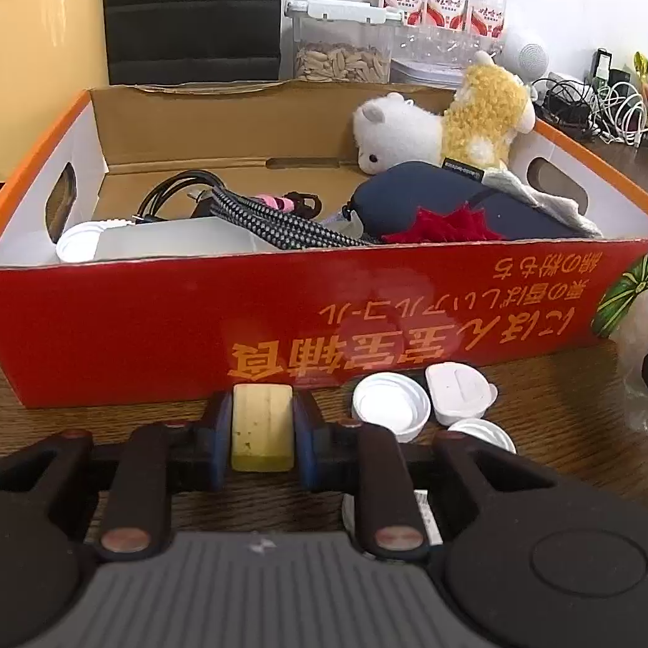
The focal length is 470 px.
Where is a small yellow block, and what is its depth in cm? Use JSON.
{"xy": [261, 428], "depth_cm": 13.4}
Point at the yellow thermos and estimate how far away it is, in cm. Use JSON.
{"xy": [30, 29], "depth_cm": 27.5}
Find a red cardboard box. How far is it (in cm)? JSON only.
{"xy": [392, 309], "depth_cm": 15.6}
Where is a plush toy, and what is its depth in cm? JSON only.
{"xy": [449, 128], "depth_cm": 30.0}
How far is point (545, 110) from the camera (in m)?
0.579
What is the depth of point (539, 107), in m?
0.583
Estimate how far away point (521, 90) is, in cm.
26.9
